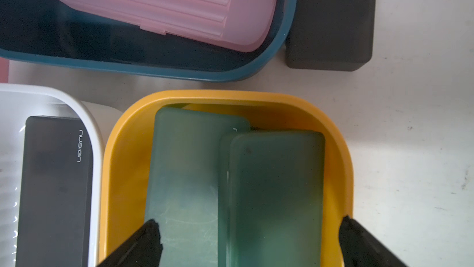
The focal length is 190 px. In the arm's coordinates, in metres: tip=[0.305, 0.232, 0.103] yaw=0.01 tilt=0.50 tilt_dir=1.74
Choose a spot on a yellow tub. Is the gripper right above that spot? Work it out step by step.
Yellow tub: pixel (123, 154)
Spot straight below the gripper: (251, 220)
Offset right in the image ≈ -0.093 m
Offset up in the image ≈ 0.028 m
Image right, in the arm's axes = (cos(yaw), sin(yaw)) = (cos(0.01), sin(0.01)) = (1.000, 0.010)
Image up, in the arm's axes = (-sin(yaw), cos(yaw)) = (-0.010, 1.000)
Move = offset right * image right + offset up * image up = -0.093 * (1.000, 0.010) + 0.028 * (-0.010, 1.000) = (-0.093, 0.027) m
New position = tip + move = (0.305, 0.232) + (-0.093, 0.027) = (0.212, 0.259) m
Distance to move = sqrt((-0.093)^2 + 0.027^2) = 0.097 m
Lined up (within 0.02 m)? 0.097 >= 0.02, so no
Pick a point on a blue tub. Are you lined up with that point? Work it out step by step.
Blue tub: pixel (27, 27)
Spot straight below the gripper: (251, 220)
Offset right in the image ≈ -0.204 m
Offset up in the image ≈ 0.127 m
Image right, in the arm's axes = (cos(yaw), sin(yaw)) = (cos(0.01), sin(0.01)) = (1.000, 0.010)
Image up, in the arm's axes = (-sin(yaw), cos(yaw)) = (-0.010, 1.000)
Move = offset right * image right + offset up * image up = -0.204 * (1.000, 0.010) + 0.127 * (-0.010, 1.000) = (-0.205, 0.125) m
New position = tip + move = (0.305, 0.232) + (-0.205, 0.125) = (0.100, 0.357) m
Distance to move = sqrt((-0.205)^2 + 0.125^2) = 0.240 m
Lined up (within 0.02 m)? 0.240 >= 0.02, so no
